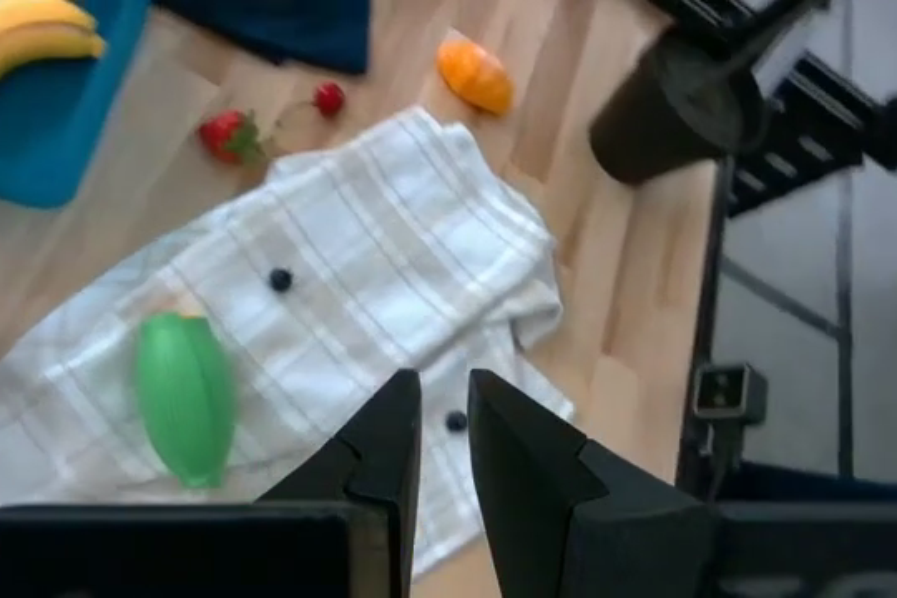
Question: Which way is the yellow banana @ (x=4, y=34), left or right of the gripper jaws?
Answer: My answer: left.

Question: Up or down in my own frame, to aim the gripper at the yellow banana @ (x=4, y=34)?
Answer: In gripper coordinates, pointing straight at the yellow banana @ (x=4, y=34) requires the gripper to move up.

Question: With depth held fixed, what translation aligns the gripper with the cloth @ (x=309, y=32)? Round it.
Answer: 8 centimeters to the left and 11 centimeters up, roughly.

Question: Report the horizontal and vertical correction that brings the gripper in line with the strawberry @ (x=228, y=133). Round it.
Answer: Needs 12 centimeters to the left and 4 centimeters up to point at the strawberry @ (x=228, y=133).

